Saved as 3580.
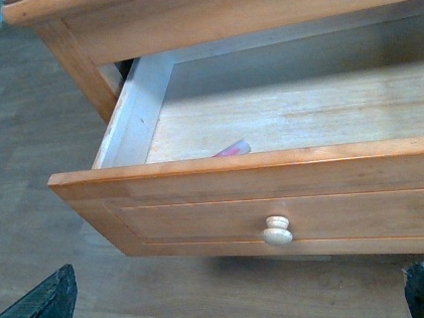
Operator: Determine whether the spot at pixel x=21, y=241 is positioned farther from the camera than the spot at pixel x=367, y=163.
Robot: Yes.
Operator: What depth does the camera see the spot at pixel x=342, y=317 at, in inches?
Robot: 22.5
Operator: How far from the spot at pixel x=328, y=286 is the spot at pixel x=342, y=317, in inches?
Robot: 2.0
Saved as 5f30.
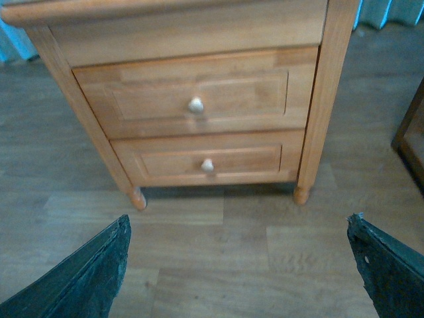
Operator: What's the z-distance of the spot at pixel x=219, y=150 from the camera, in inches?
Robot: 20.2
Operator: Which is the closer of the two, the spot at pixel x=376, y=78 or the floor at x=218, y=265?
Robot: floor at x=218, y=265
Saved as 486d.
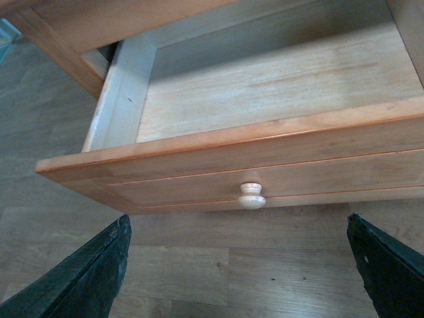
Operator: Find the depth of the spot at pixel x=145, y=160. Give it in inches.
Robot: 8.1
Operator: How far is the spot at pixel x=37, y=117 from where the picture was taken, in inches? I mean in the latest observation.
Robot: 42.5
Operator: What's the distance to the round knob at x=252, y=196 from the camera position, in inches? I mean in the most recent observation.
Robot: 8.7
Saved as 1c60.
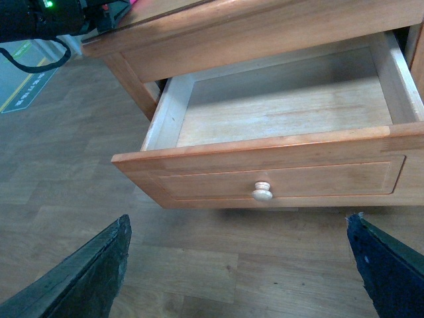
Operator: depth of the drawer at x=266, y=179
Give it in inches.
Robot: 12.5
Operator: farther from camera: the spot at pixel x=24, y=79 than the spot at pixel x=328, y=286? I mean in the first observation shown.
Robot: Yes.
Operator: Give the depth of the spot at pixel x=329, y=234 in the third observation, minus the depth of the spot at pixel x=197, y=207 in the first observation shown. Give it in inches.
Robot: 6.4
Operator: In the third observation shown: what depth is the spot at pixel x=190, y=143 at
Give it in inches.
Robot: 7.4
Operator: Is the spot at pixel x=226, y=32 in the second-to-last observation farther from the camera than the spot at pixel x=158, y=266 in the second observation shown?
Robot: No.
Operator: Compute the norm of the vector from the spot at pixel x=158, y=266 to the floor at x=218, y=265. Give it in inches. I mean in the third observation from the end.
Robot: 5.4
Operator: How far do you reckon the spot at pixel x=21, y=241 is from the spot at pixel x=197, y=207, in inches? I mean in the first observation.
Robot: 28.3
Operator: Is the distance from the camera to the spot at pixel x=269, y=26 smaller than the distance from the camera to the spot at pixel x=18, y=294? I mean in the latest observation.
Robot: No.
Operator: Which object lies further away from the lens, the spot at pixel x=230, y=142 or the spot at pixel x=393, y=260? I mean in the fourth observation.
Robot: spot at pixel x=230, y=142
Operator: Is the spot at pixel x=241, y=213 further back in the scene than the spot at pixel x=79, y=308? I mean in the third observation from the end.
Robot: Yes.
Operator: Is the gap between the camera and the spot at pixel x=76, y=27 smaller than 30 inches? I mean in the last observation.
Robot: Yes.
